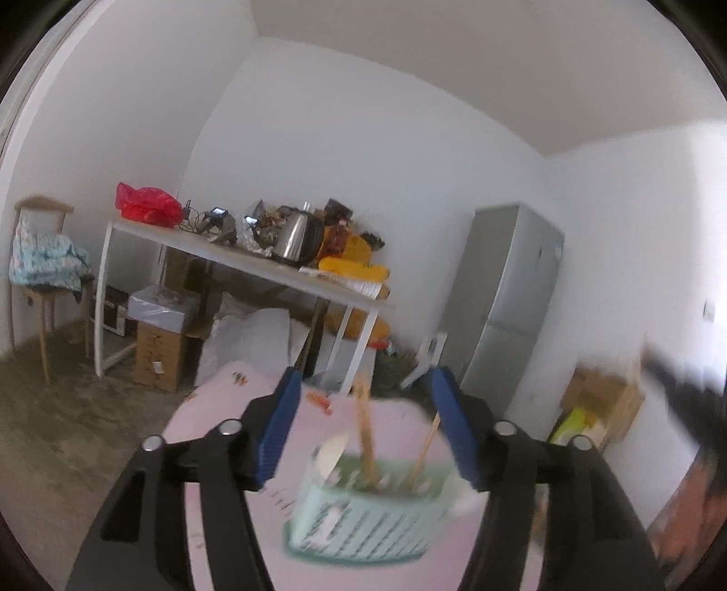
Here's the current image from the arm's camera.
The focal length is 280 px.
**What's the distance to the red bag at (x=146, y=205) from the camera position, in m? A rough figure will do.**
0.72 meters, roughly.

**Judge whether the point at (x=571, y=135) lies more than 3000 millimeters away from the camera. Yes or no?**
no

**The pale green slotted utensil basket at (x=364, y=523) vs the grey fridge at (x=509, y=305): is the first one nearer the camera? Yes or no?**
yes

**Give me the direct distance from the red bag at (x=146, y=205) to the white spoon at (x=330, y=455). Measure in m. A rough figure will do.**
They're about 1.03 meters apart.

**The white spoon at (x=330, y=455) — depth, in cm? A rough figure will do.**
It's 20 centimeters away.

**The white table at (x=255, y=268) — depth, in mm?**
I'd estimate 811 millimeters.

